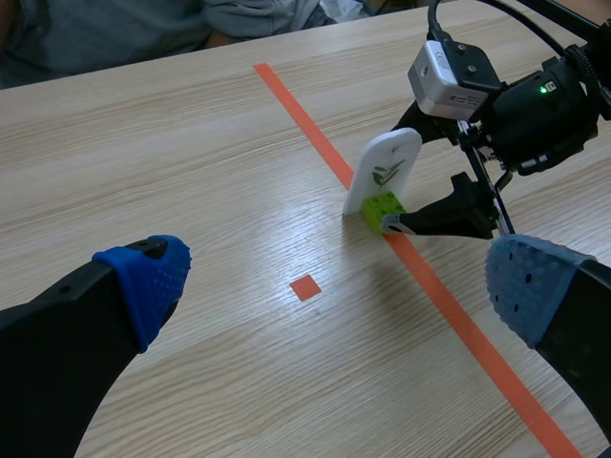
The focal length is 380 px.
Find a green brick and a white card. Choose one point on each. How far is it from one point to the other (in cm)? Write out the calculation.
Green brick: at (384, 211), depth ≈ 34.8 cm
White card: at (387, 171), depth ≈ 32.8 cm
Offset in the image plane ≈ 3.4 cm
Depth offset = 34.8 - 32.8 = 2.0 cm
Distance = √(offset in the image plane² + depth offset²) = √(3.4² + 2.0²) = 3.9 cm
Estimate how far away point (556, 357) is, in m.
0.083
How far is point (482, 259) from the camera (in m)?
0.346
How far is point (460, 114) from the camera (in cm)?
24.7
